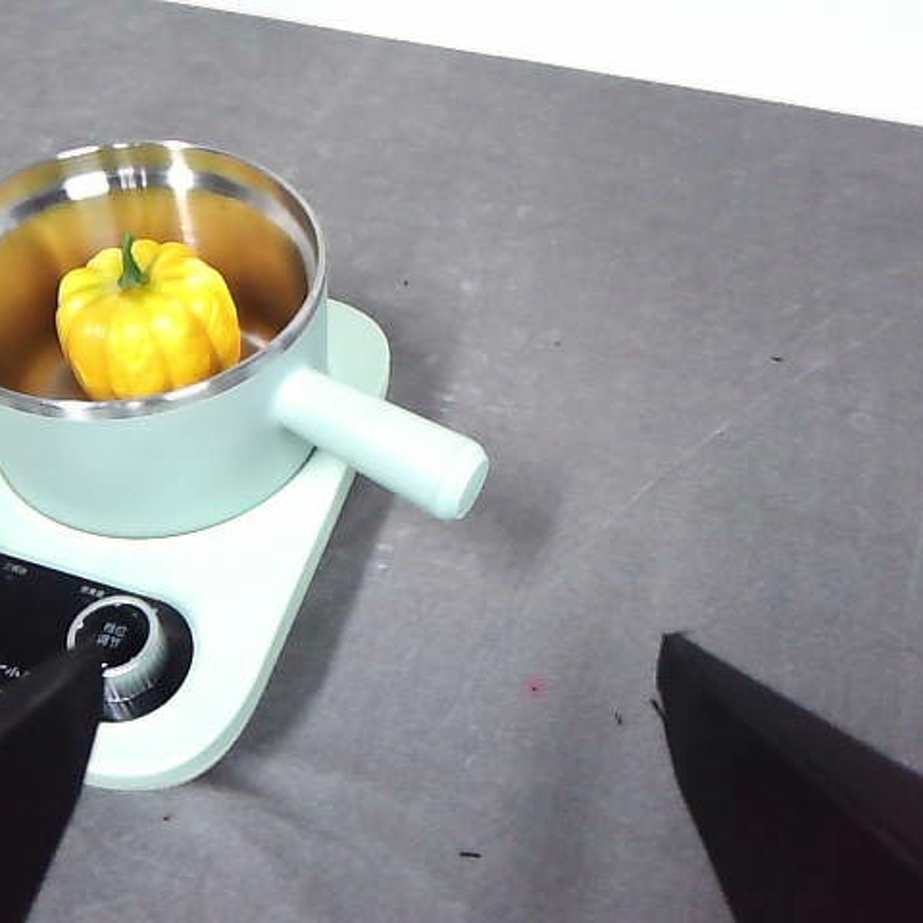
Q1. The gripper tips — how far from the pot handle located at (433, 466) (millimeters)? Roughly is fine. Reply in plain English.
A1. Close to 187 mm.

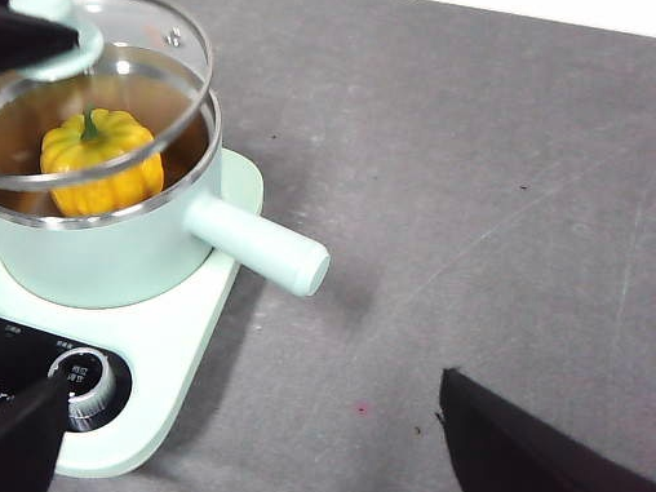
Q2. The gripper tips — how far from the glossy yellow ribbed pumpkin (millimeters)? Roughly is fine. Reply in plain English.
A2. Close to 300 mm.

